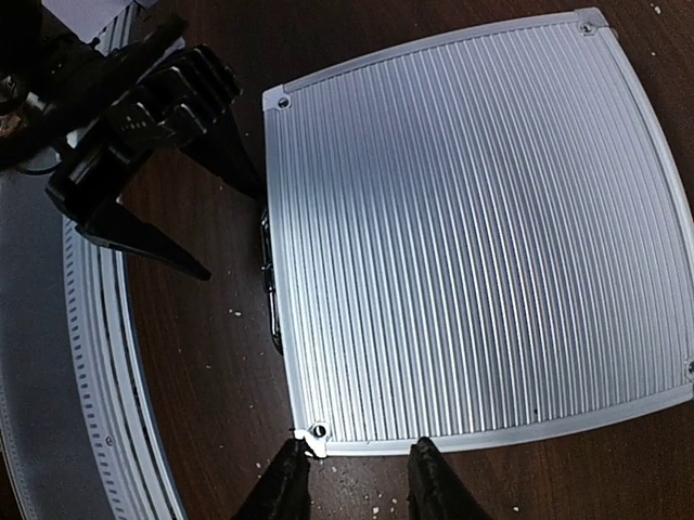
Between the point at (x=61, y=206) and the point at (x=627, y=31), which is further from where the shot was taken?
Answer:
the point at (x=627, y=31)
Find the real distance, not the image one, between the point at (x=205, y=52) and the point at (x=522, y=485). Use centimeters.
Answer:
~26.6 centimetres
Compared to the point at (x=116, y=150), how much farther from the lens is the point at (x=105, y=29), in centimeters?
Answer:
~29.3 centimetres
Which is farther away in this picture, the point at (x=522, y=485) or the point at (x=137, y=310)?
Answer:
the point at (x=137, y=310)
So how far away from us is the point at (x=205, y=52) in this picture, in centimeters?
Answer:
~10.1 centimetres
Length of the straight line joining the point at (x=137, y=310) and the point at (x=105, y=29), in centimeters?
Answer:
~50.6 centimetres
